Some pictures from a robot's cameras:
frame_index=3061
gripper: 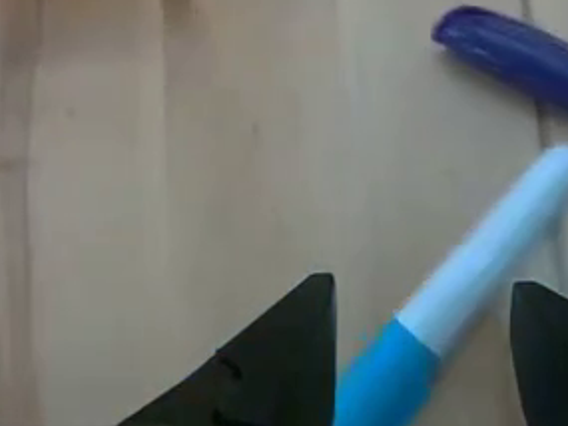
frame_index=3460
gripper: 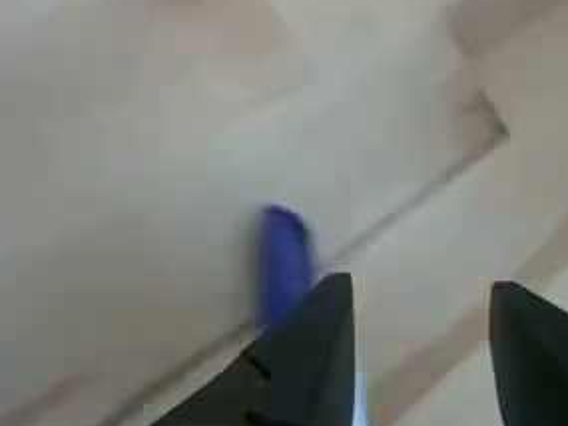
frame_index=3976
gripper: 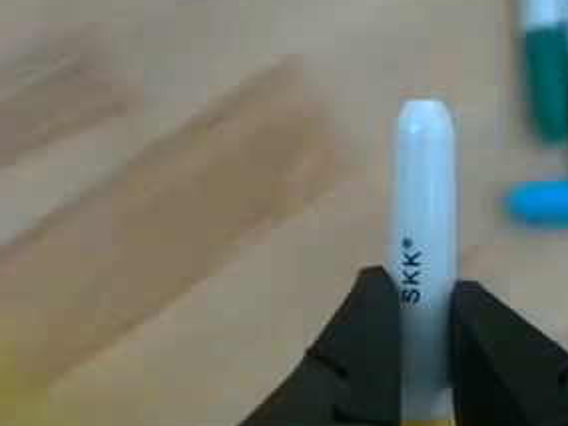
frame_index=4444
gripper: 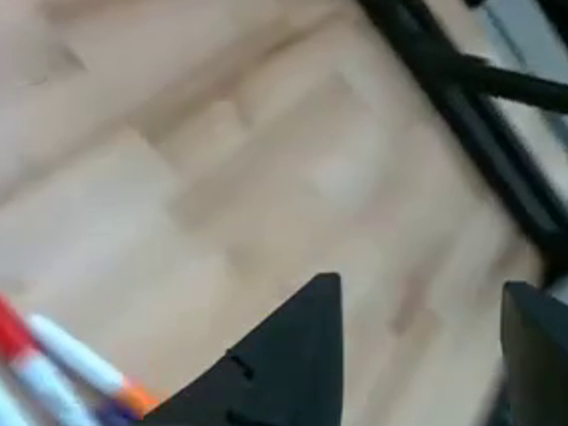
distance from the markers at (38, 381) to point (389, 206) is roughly 11.2 in
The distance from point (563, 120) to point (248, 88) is 17.5 in.
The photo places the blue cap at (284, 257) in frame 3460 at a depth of 6.4 in.
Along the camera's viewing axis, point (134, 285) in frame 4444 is 13.9 in out.
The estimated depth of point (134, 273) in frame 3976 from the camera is 8.1 in.
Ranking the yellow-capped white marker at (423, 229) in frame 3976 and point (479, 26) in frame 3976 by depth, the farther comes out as point (479, 26) in frame 3976.
